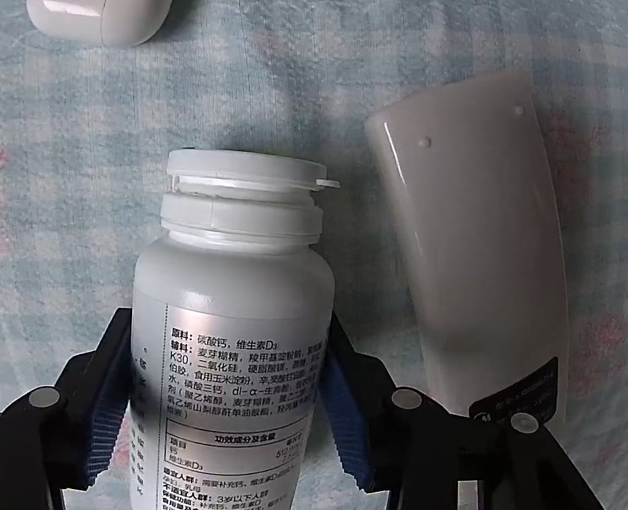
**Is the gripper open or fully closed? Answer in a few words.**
Open

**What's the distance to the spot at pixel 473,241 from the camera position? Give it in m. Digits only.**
0.108

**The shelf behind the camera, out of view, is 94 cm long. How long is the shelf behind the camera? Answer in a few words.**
94 cm

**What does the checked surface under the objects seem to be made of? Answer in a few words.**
Fabric

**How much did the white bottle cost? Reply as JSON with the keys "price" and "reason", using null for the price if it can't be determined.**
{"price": null, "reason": "The photo can't show what the bottle cost."}

